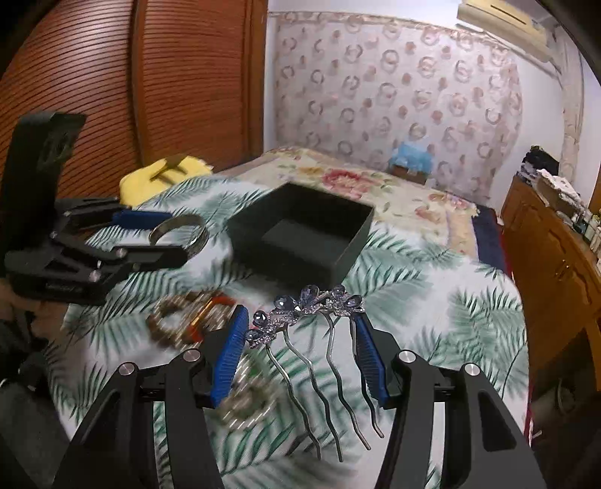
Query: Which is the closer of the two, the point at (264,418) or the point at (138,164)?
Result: the point at (264,418)
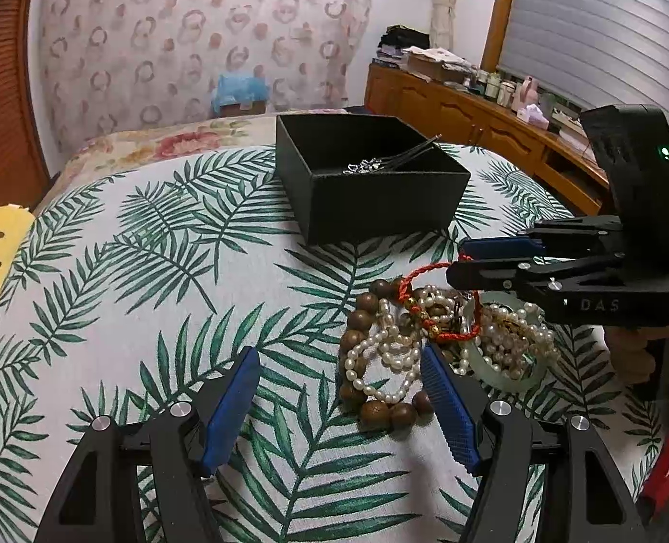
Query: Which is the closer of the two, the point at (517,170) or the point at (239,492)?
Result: the point at (239,492)
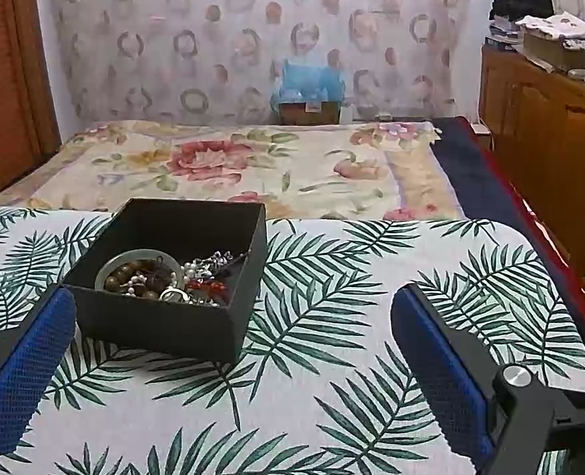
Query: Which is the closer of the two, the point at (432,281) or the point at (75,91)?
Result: the point at (432,281)
